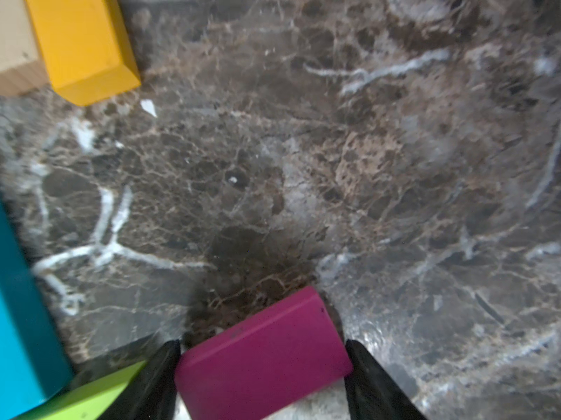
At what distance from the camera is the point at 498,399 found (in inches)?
4.27

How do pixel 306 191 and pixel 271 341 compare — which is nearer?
pixel 271 341

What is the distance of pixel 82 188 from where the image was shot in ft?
0.32

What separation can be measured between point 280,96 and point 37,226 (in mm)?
119

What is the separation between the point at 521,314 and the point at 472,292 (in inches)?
0.88

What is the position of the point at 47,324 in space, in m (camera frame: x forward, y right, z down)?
(0.091, -0.100, 0.046)

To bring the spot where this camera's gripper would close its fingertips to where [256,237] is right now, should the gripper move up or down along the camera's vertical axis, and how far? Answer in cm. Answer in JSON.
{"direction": "up", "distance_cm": 4.1}

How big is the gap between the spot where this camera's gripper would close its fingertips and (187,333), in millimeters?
34

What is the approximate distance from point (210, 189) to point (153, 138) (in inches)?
1.29

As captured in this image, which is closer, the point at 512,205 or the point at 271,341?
the point at 271,341

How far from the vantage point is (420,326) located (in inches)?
4.19

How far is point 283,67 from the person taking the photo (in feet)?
0.34

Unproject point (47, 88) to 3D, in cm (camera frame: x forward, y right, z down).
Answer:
(9.7, -10.3, -5.1)

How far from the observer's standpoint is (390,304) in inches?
4.16

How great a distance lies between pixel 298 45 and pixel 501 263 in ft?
0.41

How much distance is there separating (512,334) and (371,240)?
0.07 metres

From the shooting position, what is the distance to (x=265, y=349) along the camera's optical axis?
8.2 cm

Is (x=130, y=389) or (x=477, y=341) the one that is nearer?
(x=130, y=389)

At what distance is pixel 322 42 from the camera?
0.348 ft

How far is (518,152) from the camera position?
111mm

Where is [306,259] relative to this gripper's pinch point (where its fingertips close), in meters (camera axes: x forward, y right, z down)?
(0.010, 0.019, -0.033)

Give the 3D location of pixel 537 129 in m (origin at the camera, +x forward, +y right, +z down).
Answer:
(0.112, 0.109, -0.032)

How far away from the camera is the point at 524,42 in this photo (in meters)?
0.11

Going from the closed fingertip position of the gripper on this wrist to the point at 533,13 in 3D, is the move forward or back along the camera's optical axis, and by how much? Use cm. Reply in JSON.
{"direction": "forward", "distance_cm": 1.9}

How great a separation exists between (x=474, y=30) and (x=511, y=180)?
0.06m
